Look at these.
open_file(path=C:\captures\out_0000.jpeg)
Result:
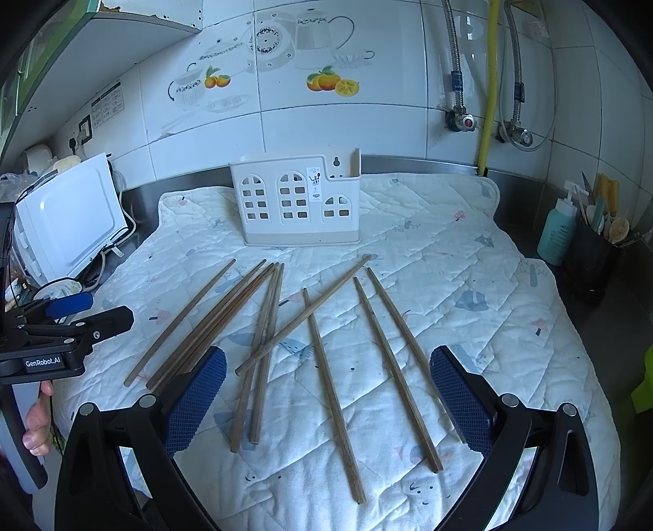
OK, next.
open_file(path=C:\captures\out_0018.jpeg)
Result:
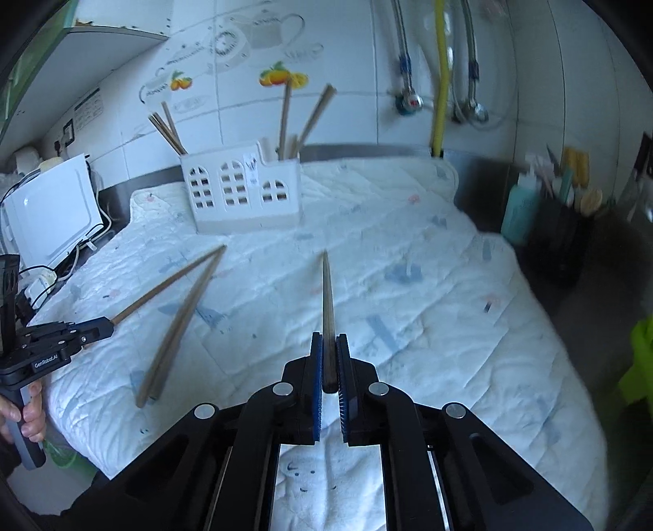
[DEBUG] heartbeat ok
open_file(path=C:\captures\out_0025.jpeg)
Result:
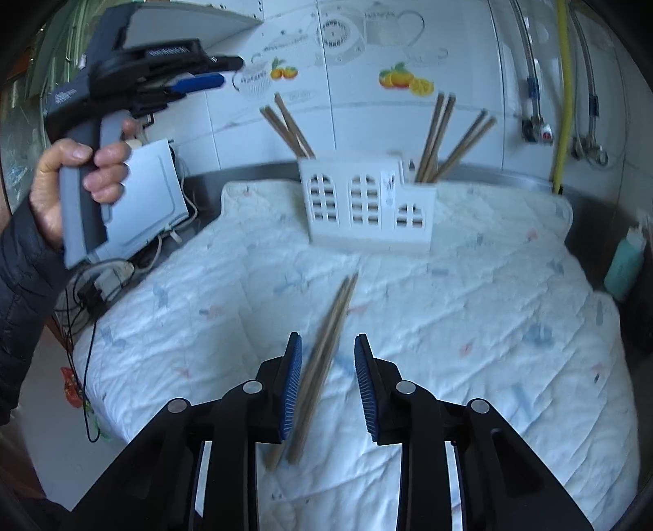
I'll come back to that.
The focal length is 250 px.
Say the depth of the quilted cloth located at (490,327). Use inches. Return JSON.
{"estimate_in": 8.8}
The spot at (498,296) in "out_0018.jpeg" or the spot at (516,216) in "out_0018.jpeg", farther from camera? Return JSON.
{"estimate": "spot at (516,216) in \"out_0018.jpeg\""}
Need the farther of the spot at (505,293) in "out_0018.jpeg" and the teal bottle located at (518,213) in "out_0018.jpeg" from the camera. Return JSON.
{"estimate": "teal bottle located at (518,213) in \"out_0018.jpeg\""}
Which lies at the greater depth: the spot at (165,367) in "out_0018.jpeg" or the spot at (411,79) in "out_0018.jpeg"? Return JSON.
{"estimate": "spot at (411,79) in \"out_0018.jpeg\""}
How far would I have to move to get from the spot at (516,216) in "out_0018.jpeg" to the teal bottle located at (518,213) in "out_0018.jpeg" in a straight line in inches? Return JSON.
{"estimate_in": 0.3}
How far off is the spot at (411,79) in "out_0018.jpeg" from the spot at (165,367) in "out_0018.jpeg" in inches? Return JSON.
{"estimate_in": 21.8}
